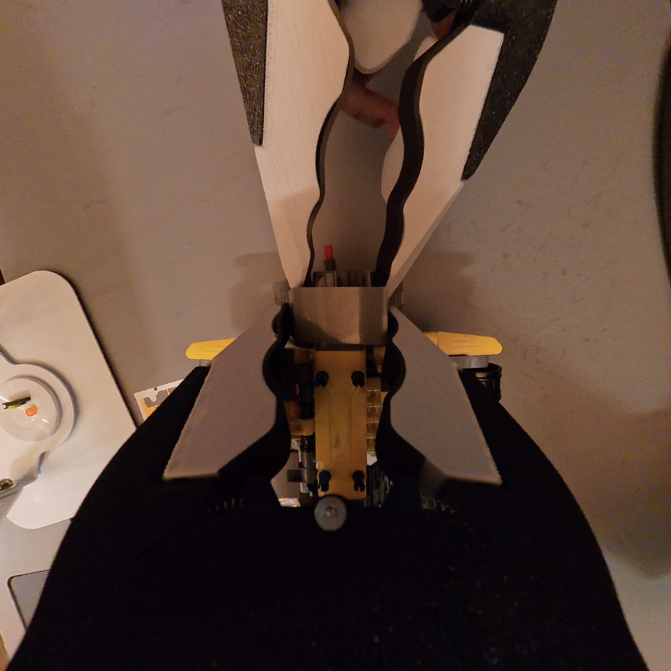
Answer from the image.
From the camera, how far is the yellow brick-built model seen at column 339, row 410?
13 centimetres.
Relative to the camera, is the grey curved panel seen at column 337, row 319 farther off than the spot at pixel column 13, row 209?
No.
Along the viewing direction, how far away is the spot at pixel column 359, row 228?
24 centimetres.
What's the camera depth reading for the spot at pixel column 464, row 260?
23 centimetres.
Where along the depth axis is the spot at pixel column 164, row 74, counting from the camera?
23 centimetres.
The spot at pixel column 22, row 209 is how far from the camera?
25 centimetres.
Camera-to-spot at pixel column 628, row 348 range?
23 centimetres.
